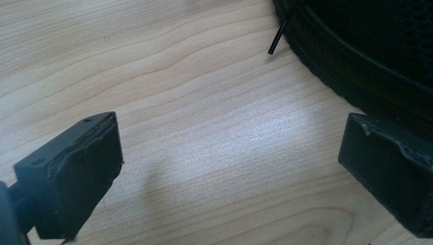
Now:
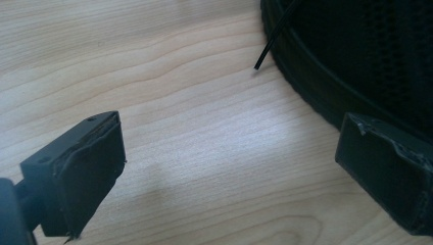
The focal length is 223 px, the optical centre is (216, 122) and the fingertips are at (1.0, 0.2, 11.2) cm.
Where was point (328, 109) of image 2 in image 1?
[352, 91]
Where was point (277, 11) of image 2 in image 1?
out of view
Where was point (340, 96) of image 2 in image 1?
[366, 74]
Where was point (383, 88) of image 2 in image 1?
[419, 59]
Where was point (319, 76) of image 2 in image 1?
[340, 54]
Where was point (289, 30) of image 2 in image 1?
[304, 7]
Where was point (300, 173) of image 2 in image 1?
[326, 161]
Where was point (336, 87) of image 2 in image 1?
[361, 64]
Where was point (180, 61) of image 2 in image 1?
[188, 51]
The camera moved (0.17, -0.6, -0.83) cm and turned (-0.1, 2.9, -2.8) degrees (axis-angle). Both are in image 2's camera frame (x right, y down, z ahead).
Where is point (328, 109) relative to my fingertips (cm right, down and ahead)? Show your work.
In image 1: (352, 91)
Lens distortion: small, but the point shifts too little to triangulate reliably
Depth ≈ 12.9 cm
Right of the camera = (x - centre x) · depth / focal length = (328 - 216) · 12.9 / 223 = 6.5 cm
Down from the camera = (y - centre y) · depth / focal length = (109 - 122) · 12.9 / 223 = -0.8 cm
Offset = (right, down, depth) - fingertips = (6.5, -0.8, 12.9) - (1.0, 0.2, 11.2) = (5.5, -1.0, 1.7) cm
Would the fingertips close on that exact spot? no
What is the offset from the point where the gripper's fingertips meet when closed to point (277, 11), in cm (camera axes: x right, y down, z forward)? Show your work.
In image 1: out of view, so can't triangulate
Depth ≈ 14.2 cm
Right of the camera = (x - centre x) · depth / focal length = (277 - 216) · 14.2 / 223 = 3.9 cm
Down from the camera = (y - centre y) · depth / focal length = (11 - 122) · 14.2 / 223 = -7.1 cm
Offset = (right, down, depth) - fingertips = (3.9, -7.1, 14.2) - (1.0, 0.2, 11.2) = (2.9, -7.3, 3.0) cm
Would the fingertips close on that exact spot? no
